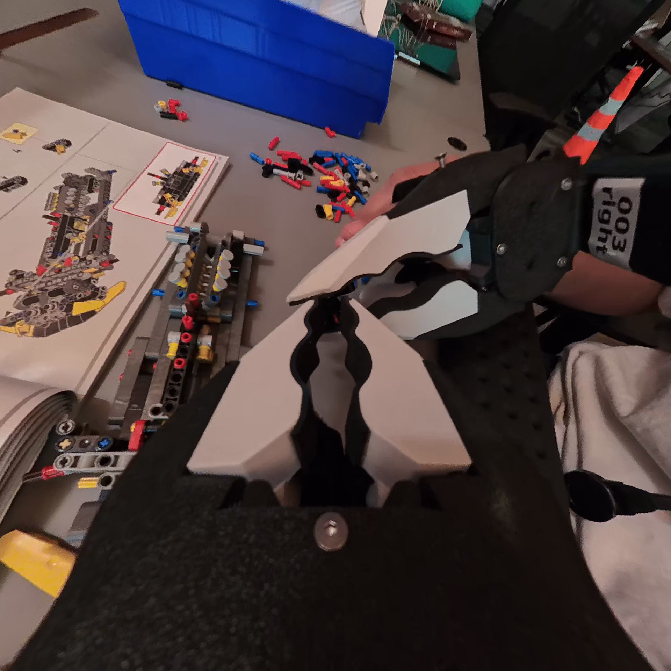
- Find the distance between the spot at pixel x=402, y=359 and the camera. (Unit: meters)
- Estimated at 0.097 meters.
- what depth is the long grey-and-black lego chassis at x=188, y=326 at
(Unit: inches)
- I'd estimate 6.4 inches.
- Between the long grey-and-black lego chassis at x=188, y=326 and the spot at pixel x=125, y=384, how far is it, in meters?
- Best guess: 0.051 meters.
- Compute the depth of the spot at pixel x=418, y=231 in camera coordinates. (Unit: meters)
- 0.138 meters or so.
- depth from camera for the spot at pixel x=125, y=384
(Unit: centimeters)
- It's roughly 16.6 centimeters from the lens.
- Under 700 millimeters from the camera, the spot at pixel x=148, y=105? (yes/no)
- yes
